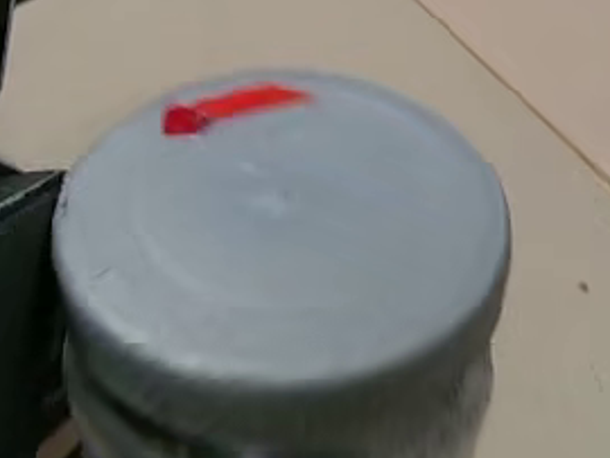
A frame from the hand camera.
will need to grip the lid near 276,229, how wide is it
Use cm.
Close to 4.4 cm.
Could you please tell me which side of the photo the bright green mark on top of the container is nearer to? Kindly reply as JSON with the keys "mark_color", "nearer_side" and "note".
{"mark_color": "red", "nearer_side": "left", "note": "The mark is red, not green."}
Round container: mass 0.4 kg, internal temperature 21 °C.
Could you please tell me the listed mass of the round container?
0.4 kg
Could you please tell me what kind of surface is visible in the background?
It is a plain, light beige surface with a thin darker line across one corner.
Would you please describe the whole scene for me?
A round container with a grey top fills much of the view, and there is a coloured mark near the far edge of its top. A dark object is partly visible at the left edge. The picture is somewhat blurry.
